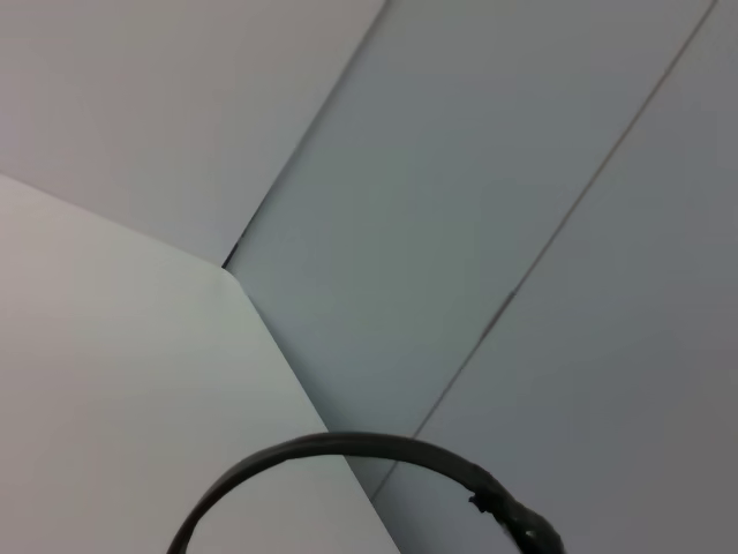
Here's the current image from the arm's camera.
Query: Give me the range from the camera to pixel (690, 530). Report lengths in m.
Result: around 0.403 meters
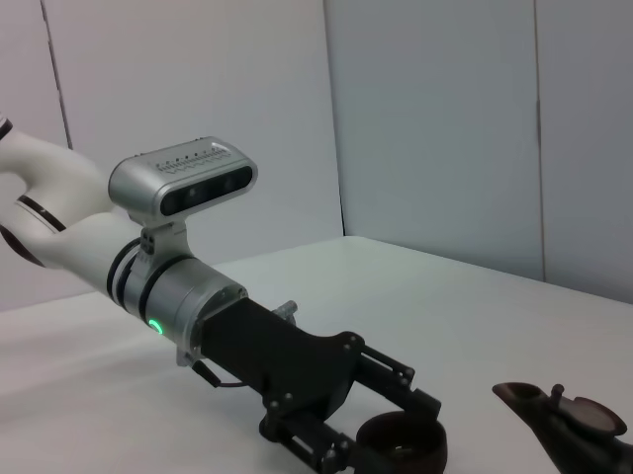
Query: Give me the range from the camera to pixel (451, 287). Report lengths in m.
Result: around 0.699 meters
